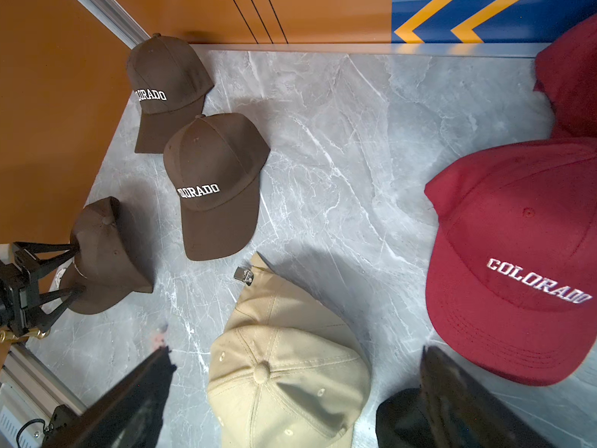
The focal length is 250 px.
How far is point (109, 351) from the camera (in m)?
0.474
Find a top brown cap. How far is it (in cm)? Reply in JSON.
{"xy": [171, 82], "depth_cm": 48.8}
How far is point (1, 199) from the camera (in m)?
0.495
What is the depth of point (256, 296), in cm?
30.9
